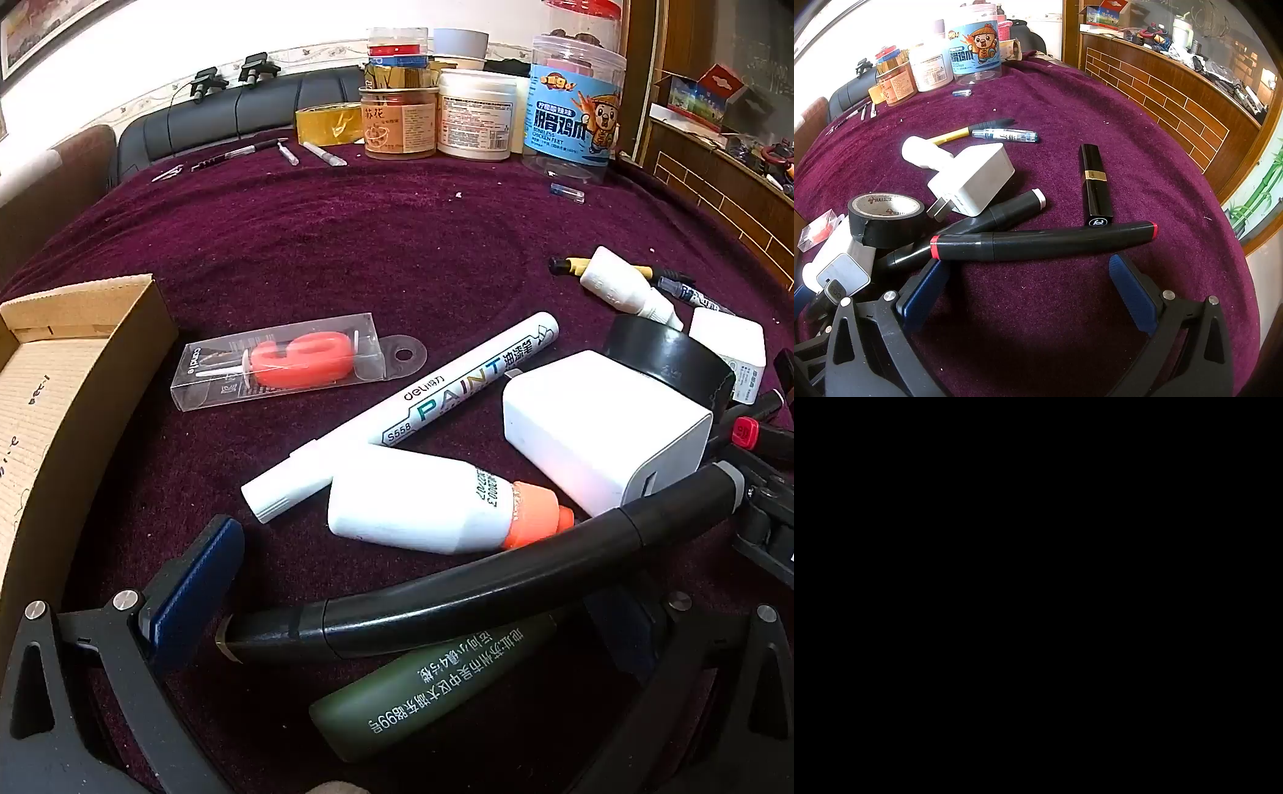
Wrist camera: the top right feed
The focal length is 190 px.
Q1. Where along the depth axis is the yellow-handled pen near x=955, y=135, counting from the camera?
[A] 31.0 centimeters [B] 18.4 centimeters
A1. B

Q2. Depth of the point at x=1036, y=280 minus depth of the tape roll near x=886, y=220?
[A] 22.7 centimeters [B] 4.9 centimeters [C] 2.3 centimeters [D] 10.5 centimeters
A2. C

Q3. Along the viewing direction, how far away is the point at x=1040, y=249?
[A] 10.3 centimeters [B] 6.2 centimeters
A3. A

